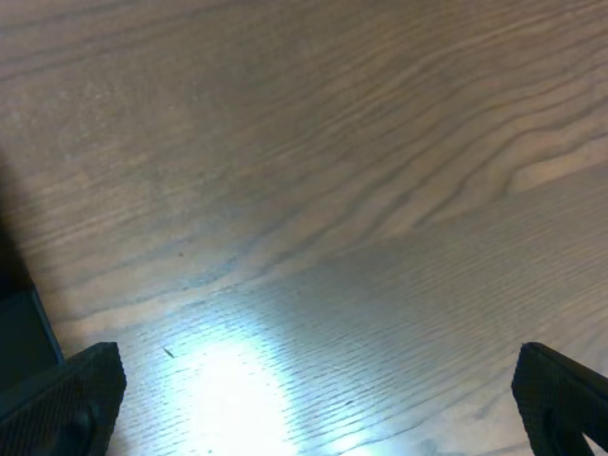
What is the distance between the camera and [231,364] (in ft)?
1.071

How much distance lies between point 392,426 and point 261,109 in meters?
0.277

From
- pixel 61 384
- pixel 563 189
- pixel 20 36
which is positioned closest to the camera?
pixel 61 384

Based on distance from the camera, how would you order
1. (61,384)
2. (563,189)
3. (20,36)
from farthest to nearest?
(563,189) → (20,36) → (61,384)

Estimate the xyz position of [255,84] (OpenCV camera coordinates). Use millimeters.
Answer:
(-35, -103, 294)

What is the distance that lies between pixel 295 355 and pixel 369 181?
0.488 feet

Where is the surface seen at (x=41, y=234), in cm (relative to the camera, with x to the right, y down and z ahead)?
(-19.1, 0.5, 30.2)

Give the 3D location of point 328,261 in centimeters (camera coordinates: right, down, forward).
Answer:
(1.9, 2.6, 31.8)

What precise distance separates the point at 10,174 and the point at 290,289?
21.7 centimetres

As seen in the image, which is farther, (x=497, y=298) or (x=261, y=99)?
(x=497, y=298)

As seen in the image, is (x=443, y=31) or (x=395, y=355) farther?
(x=395, y=355)

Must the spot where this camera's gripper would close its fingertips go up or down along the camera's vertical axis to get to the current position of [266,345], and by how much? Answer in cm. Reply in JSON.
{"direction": "down", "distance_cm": 5.8}

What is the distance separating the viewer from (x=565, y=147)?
31.5 centimetres

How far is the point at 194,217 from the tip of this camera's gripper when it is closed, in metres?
0.232

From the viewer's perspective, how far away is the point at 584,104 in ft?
1.020

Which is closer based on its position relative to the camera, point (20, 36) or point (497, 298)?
point (20, 36)

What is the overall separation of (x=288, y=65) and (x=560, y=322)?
0.997ft

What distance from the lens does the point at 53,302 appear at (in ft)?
1.019

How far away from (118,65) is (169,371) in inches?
9.06

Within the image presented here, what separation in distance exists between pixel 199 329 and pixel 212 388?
1.96 inches

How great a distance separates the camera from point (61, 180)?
0.297 m

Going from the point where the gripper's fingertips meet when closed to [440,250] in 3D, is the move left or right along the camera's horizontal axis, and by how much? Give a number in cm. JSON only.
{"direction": "right", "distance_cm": 10.5}

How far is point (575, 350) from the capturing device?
344 millimetres

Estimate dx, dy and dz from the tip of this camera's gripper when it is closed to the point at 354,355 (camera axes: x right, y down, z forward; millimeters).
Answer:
(38, 68, 237)

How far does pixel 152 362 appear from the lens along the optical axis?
1.058 ft

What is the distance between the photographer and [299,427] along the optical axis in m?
0.339

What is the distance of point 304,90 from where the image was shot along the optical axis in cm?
29.7
